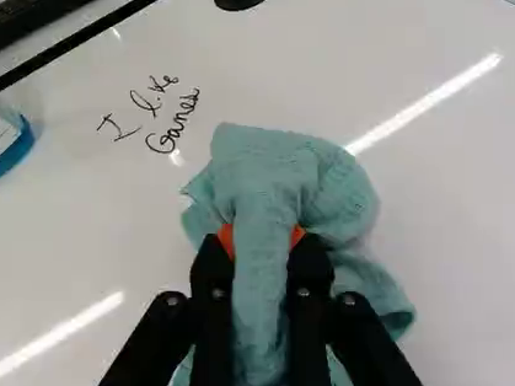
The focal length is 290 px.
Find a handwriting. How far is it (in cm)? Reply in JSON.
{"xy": [164, 145], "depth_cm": 31.6}
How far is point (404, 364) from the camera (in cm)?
9.8
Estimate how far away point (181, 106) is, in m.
0.340
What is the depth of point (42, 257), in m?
0.277
